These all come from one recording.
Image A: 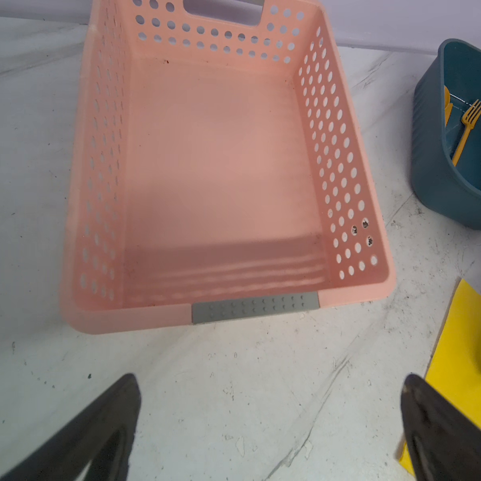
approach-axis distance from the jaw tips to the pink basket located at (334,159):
21 centimetres.
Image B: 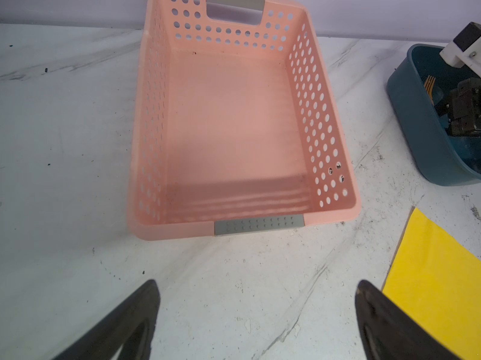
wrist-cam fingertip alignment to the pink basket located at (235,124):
Left 3 centimetres and up 2 centimetres.
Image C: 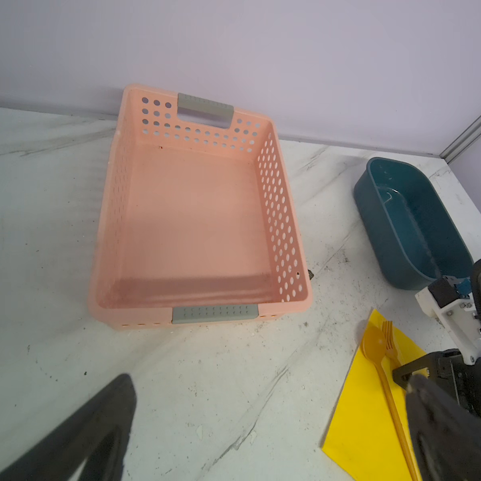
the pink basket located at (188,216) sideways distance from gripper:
Left 12 centimetres.
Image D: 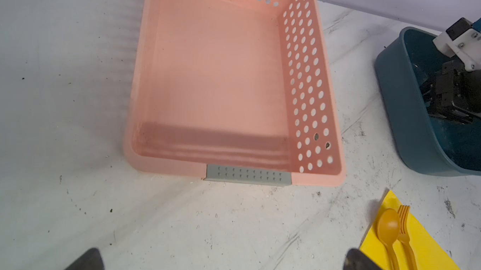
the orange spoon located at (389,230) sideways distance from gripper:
Right 22 centimetres.
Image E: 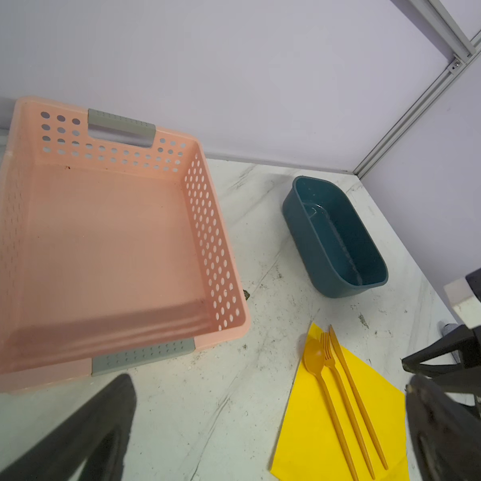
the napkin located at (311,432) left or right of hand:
Right.
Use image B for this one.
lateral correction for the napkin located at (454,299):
Right.
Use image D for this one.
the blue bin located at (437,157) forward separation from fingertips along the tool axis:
22 centimetres.
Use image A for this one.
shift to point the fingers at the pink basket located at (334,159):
Right 6 centimetres and up 3 centimetres.
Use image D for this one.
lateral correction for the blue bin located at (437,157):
Right.
